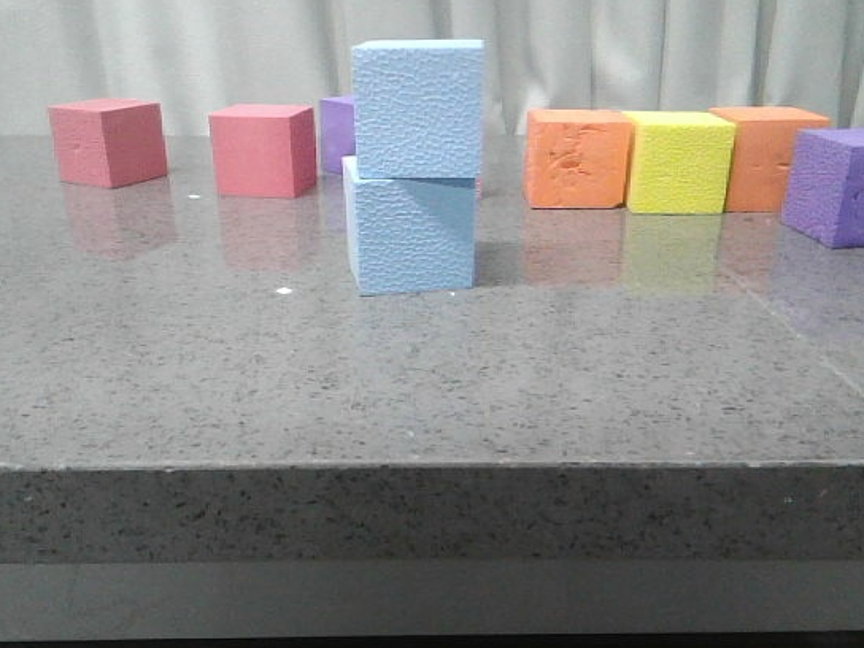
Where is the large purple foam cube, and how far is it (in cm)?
(848, 186), 44.3 cm
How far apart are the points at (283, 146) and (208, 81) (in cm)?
33.4
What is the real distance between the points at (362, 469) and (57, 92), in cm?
74.1
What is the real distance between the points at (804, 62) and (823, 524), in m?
0.698
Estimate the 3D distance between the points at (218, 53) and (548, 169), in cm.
44.9
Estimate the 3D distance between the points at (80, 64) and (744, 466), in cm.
79.7
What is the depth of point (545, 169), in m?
0.534
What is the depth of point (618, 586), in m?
0.298
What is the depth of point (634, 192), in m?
0.529
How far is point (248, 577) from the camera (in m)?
0.295
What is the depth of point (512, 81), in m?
0.854
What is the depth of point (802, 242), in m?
0.481
